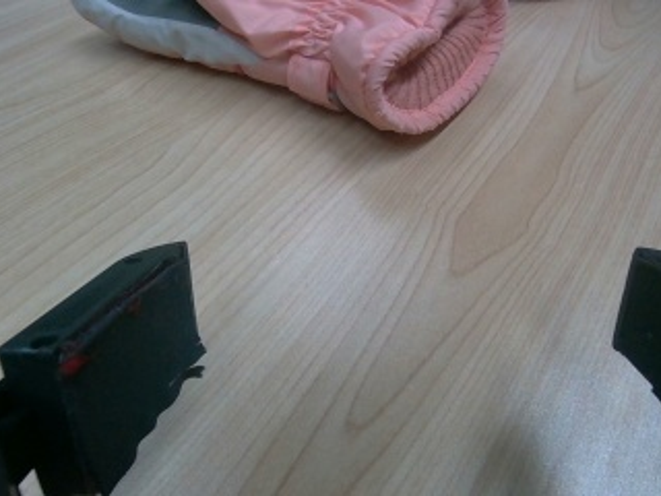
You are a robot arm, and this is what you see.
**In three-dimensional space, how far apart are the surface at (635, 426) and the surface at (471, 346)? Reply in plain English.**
Straight line: 4.5 cm.

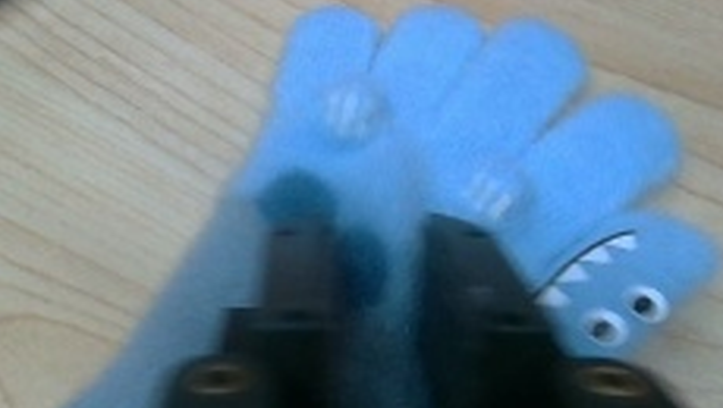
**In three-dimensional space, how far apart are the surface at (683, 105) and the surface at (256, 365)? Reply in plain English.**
Straight line: 11.2 cm.

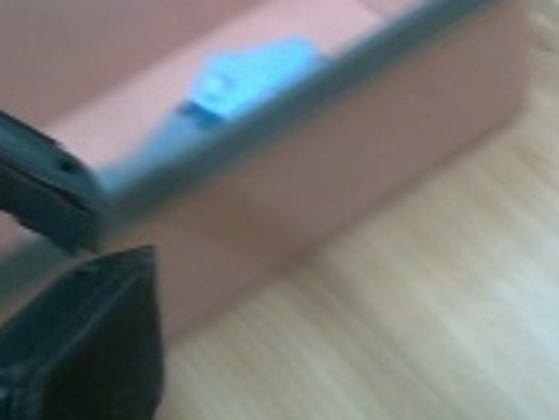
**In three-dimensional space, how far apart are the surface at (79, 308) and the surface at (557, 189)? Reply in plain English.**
Straight line: 24.2 cm.

